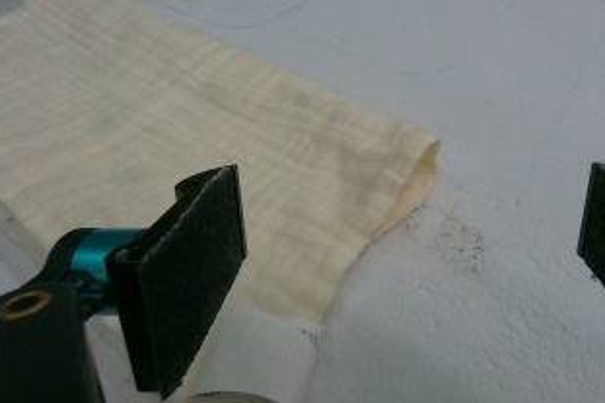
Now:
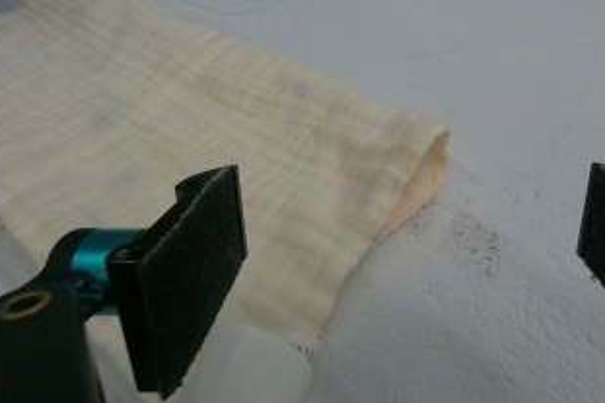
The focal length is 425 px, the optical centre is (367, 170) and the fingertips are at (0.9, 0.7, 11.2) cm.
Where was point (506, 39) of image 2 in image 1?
[488, 62]
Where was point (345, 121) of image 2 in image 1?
[344, 129]
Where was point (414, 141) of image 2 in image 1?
[409, 148]
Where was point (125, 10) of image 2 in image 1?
[129, 18]
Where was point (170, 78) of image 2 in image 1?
[173, 84]
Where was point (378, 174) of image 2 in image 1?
[375, 177]
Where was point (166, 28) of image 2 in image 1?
[169, 37]
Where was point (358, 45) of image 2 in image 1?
[353, 61]
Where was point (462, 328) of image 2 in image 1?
[451, 318]
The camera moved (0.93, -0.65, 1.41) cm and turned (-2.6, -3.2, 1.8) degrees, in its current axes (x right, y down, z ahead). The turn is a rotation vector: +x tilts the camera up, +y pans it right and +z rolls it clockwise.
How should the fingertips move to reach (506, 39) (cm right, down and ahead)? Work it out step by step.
Match in image 1: (488, 62)
Lens distortion: small
With the camera's turn undone = (488, 62) rotated by (2.6, 3.2, -1.8) degrees = (512, 35)
Shift in x = 512 - 506 = 6 px, too small to triangulate
Depth: about 25.2 cm
Right of the camera = (x - centre x) * depth / focal length = (506 - 367) * 25.2 / 425 = 8.2 cm
Down from the camera = (y - centre y) * depth / focal length = (39 - 170) * 25.2 / 425 = -7.8 cm
Offset = (right, down, depth) - fingertips = (8.2, -7.8, 25.2) - (0.9, 0.7, 11.2) = (7.3, -8.5, 14.0) cm
Would the fingertips close on that exact spot? no
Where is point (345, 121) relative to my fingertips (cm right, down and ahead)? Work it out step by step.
Match in image 1: (344, 129)
Lens distortion: small
With the camera's turn undone = (344, 129) rotated by (2.6, 3.2, -1.8) degrees = (366, 110)
Shift in x = 366 - 345 = 21 px
Pixels from centre = 366 - 367 = -1 px
Depth = (focal length * move right - pixels from centre * move ahead) / shift = (425 * 0.93 - (-1) * 1.41) / 21 = (395.25 - (-1.41)) / 21 = 396.66 / 21 = 18.9 cm
Right of the camera = (x - centre x) * depth / focal length = (345 - 367) * 18.9 / 425 = -1.0 cm
Down from the camera = (y - centre y) * depth / focal length = (121 - 170) * 18.9 / 425 = -2.2 cm
Offset = (right, down, depth) - fingertips = (-1.0, -2.2, 18.9) - (0.9, 0.7, 11.2) = (-1.9, -2.9, 7.7) cm
Would the fingertips close on that exact spot? no
